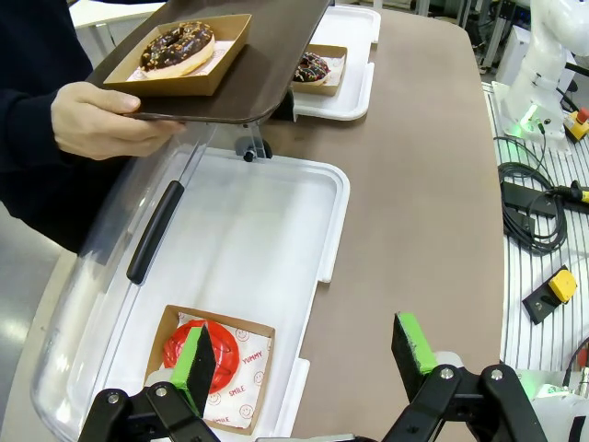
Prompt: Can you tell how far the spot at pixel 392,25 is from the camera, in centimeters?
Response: 74.7cm

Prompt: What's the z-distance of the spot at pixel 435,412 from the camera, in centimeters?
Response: 7.7cm

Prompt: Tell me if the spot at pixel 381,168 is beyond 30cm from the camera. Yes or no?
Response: yes

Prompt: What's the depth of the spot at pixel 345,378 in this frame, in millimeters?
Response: 372mm

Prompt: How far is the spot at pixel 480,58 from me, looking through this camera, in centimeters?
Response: 186.1cm

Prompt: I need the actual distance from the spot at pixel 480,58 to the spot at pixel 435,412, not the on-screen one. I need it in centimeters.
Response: 250.1cm

